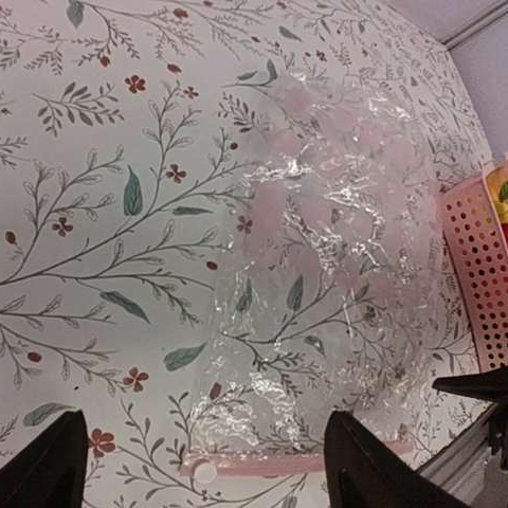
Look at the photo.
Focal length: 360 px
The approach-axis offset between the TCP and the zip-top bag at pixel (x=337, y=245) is 210 millimeters.
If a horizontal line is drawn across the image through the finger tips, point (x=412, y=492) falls below it.
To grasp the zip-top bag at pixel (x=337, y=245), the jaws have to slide right.
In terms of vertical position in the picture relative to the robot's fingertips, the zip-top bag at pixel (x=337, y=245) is further up.
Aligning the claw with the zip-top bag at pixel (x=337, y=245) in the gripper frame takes 113 millimeters right and 38 millimeters down.
